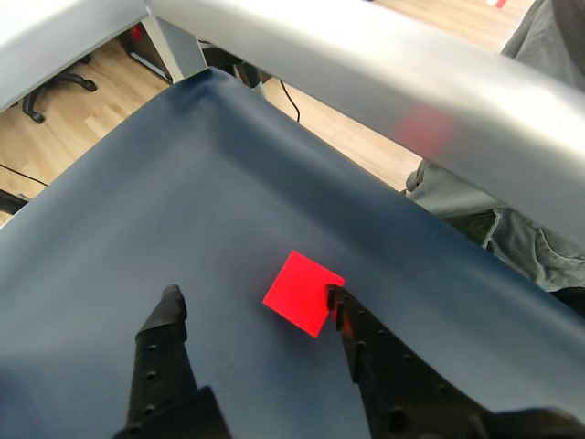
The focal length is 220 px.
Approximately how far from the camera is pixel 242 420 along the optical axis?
15.0 centimetres

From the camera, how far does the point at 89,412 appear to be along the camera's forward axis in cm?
15.6

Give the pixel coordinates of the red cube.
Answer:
(302, 293)

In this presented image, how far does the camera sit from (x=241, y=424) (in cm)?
14.9

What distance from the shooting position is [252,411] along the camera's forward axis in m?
0.15

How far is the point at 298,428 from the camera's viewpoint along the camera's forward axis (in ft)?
0.48

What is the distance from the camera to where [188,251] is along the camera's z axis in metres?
0.19

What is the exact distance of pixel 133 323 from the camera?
0.565ft
